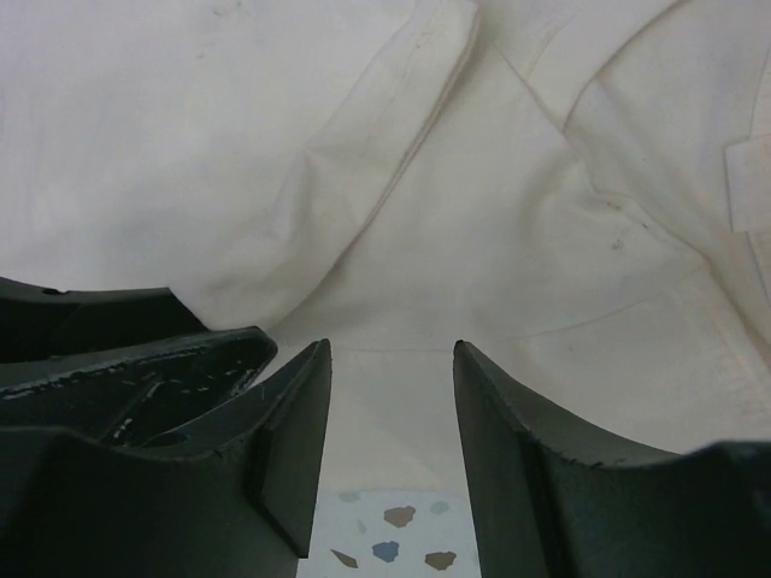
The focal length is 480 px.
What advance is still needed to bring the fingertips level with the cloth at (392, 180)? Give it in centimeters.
9.9 centimeters or so.

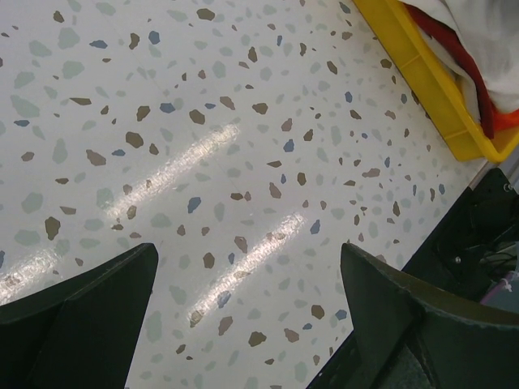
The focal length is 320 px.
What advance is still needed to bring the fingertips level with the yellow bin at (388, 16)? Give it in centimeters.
38.5 centimeters or so.

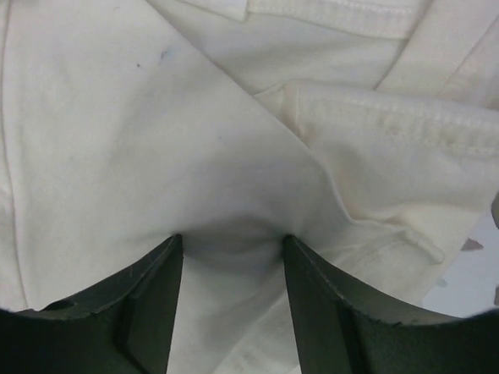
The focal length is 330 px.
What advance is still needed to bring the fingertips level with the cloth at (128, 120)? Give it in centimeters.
3.2 centimeters or so.

